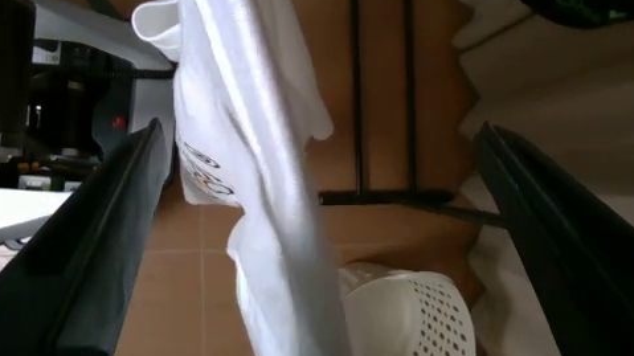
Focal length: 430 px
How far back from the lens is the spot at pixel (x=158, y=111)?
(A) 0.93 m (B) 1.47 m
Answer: A
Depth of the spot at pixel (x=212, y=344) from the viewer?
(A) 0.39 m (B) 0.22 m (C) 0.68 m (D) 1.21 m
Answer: D
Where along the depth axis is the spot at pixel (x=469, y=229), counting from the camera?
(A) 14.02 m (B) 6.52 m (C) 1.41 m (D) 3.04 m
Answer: C
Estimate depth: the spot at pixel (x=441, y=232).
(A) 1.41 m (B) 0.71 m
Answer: A
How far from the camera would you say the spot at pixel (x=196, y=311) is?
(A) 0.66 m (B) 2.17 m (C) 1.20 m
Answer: C
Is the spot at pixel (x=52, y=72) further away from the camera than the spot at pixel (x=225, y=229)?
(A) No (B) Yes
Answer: A
